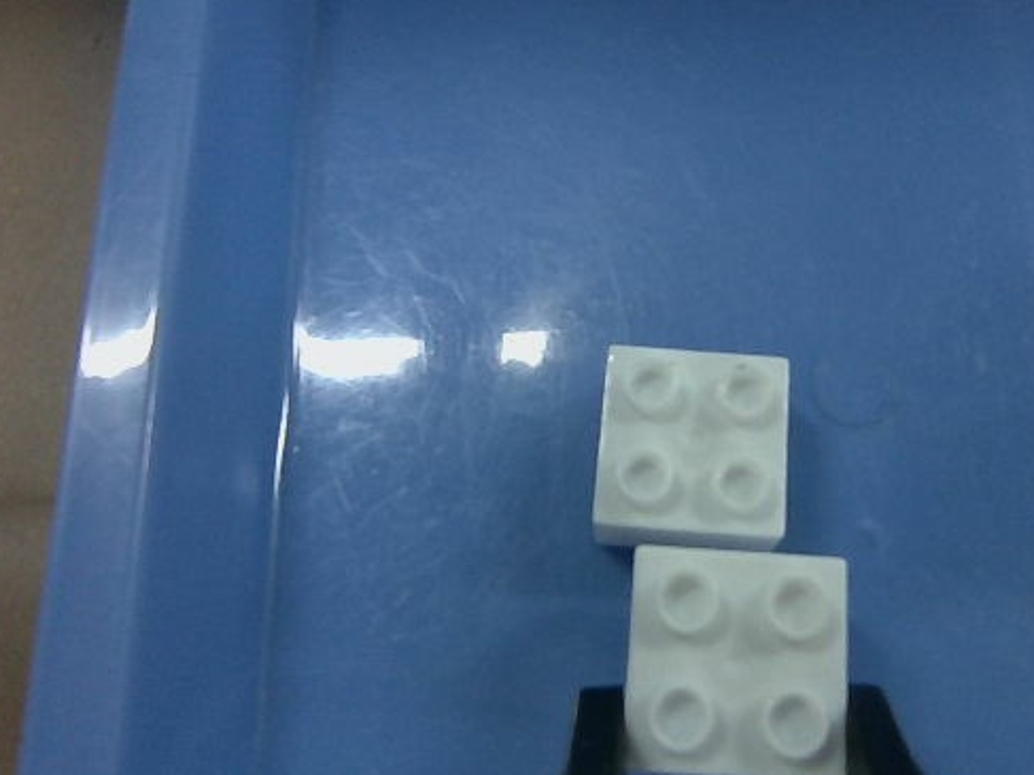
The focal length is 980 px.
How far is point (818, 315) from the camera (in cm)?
19.6
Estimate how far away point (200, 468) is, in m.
0.166
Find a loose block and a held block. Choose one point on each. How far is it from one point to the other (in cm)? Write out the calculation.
Loose block: pixel (693, 449), depth ≈ 16.6 cm
Held block: pixel (737, 667), depth ≈ 14.3 cm
Offset across the image ≈ 3.1 cm
Depth offset = 16.6 - 14.3 = 2.3 cm
Straight-line distance = √(offset across the image² + depth offset²) = √(3.1² + 2.3²) = 3.9 cm
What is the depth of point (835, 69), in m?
0.215
